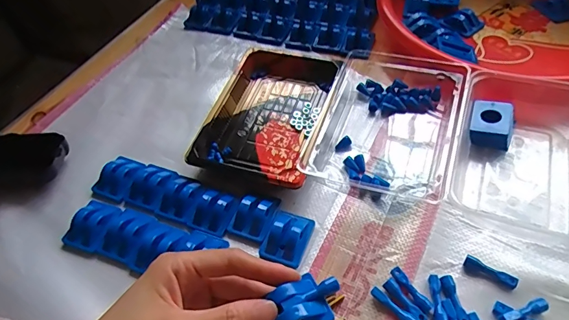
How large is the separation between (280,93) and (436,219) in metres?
0.208

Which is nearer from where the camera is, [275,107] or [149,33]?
[275,107]

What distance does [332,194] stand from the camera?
36.6cm

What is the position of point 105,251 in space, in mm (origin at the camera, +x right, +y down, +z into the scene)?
(-148, 75, 339)

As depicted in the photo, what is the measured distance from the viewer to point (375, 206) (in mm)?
352

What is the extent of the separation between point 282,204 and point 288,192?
1.3cm

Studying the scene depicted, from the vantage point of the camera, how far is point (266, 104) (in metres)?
0.437

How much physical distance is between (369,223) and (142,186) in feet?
0.664

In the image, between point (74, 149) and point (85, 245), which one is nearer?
point (85, 245)

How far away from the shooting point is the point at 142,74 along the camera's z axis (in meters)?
0.488

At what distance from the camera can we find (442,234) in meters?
0.329

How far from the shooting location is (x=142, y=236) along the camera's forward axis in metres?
0.338

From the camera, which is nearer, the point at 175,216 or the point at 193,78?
the point at 175,216

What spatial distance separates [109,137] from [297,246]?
23.6cm

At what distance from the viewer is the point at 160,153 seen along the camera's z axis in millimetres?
408

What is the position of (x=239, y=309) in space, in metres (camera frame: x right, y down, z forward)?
(-0.027, 0.088, 0.242)

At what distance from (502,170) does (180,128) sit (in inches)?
12.32

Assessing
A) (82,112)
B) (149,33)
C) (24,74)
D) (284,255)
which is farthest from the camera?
(24,74)

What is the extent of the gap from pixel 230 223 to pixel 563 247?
0.859 ft

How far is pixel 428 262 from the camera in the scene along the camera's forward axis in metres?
0.315

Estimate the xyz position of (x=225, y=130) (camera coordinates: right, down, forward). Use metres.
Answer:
(-0.060, -0.030, 0.414)

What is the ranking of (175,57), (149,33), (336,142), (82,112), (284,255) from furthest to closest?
(149,33)
(175,57)
(82,112)
(336,142)
(284,255)

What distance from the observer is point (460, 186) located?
35.7 centimetres
